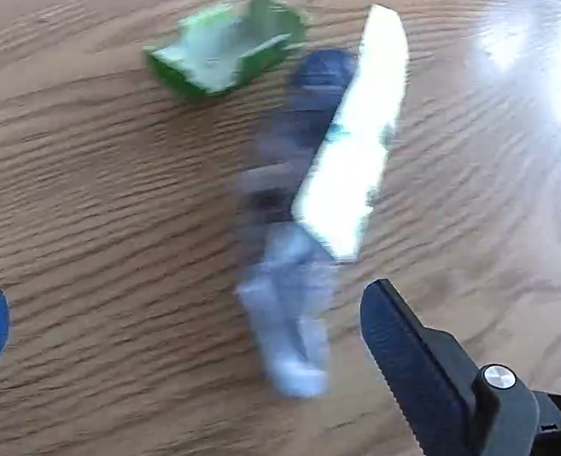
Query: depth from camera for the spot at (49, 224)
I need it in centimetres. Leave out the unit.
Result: 14.8
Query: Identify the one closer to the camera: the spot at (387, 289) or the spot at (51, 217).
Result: spot at (387, 289)
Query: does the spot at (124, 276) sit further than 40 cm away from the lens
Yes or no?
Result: no
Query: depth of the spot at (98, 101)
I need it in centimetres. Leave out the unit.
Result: 17.9
